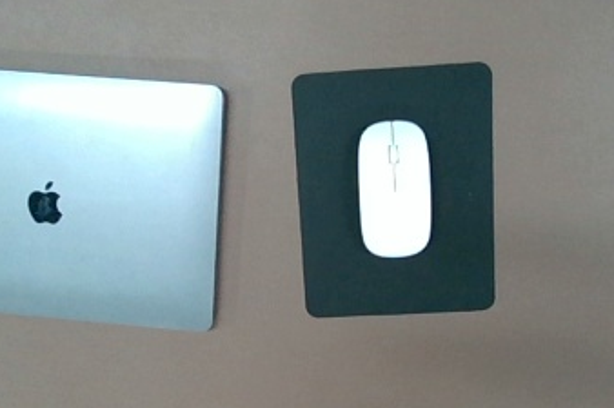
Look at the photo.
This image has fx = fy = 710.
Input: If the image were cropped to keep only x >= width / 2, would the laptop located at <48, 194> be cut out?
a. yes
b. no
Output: a. yes
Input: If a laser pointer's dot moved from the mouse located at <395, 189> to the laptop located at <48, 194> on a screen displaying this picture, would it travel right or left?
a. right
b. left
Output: b. left
